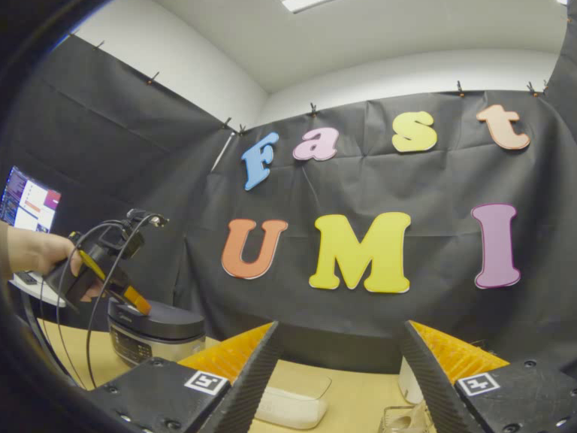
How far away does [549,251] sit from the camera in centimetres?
41.7

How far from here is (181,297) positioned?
3.916 ft

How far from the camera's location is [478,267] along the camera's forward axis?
1.822ft

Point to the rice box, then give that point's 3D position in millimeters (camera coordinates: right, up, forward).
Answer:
[291,404], at (-23, -467, 394)

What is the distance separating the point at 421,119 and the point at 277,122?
3.003 ft

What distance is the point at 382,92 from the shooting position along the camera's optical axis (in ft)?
5.597

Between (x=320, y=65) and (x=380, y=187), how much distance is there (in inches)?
90.83

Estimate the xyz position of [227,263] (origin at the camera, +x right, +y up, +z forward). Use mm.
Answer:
(-291, -237, 1107)

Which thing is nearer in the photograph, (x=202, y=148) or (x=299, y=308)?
(x=299, y=308)

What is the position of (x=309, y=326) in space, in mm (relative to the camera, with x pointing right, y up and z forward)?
(61, -432, 781)

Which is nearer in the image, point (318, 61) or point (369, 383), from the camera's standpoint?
point (369, 383)

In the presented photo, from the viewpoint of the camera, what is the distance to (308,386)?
0.567 m

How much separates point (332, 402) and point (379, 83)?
2419 mm

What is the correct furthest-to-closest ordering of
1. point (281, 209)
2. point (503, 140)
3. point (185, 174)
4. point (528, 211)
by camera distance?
1. point (185, 174)
2. point (281, 209)
3. point (503, 140)
4. point (528, 211)

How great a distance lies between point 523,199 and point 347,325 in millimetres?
766

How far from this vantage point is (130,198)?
3.742ft

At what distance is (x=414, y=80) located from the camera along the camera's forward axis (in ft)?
5.145

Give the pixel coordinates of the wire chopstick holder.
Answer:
(400, 431)

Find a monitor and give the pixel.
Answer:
(28,201)

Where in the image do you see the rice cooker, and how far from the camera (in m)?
(160, 329), 0.426 m

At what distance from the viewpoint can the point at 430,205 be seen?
2.397ft
